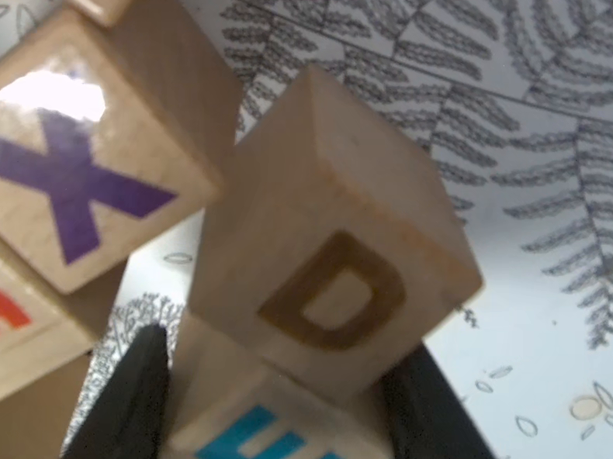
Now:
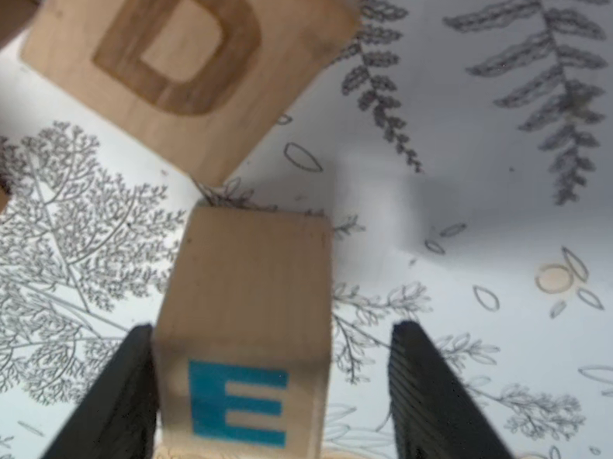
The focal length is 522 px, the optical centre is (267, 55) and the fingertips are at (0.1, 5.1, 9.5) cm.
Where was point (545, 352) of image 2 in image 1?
out of view
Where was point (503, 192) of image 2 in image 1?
[546, 341]
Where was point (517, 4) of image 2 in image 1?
[565, 198]
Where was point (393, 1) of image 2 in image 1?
[461, 196]
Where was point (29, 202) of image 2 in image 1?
[111, 361]
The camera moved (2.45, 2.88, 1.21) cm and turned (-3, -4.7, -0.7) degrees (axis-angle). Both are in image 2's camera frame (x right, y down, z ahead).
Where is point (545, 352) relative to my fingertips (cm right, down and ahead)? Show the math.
Match in image 1: out of view, so can't triangulate
Depth by eye ≈ 11.7 cm
Right of the camera ≈ 6.2 cm
Down from the camera ≈ 6.2 cm
From the fingertips = (right, down, depth) − fingertips = (6.2, 6.2, 11.7) − (0.1, 5.1, 9.5) = (6.1, 1.1, 2.2) cm
Would closing now pinch that exact spot? no
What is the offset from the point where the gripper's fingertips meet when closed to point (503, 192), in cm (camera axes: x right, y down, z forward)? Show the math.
Match in image 1: (546, 341)
Lens distortion: small, but non-square pixels can throw off triangulation
Depth by eye ≈ 10.0 cm
Right of the camera ≈ 4.5 cm
Down from the camera ≈ 2.4 cm
From the fingertips = (right, down, depth) − fingertips = (4.5, 2.4, 10.0) − (0.1, 5.1, 9.5) = (4.4, -2.7, 0.5) cm
Would closing now pinch that exact spot? no
